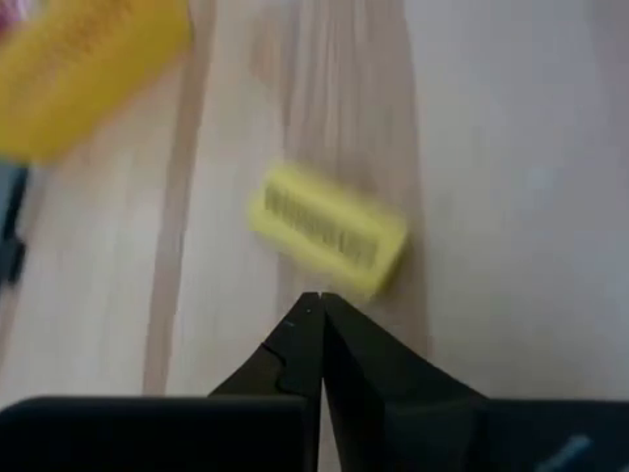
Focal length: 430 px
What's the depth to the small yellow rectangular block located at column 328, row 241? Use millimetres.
115 millimetres
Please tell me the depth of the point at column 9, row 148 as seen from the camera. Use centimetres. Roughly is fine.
21 centimetres
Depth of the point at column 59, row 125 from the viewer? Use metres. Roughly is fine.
0.21 metres
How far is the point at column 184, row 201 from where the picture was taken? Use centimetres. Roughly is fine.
17 centimetres
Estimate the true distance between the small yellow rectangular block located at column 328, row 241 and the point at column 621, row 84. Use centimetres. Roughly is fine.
8 centimetres
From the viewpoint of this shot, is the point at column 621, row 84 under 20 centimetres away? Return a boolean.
True
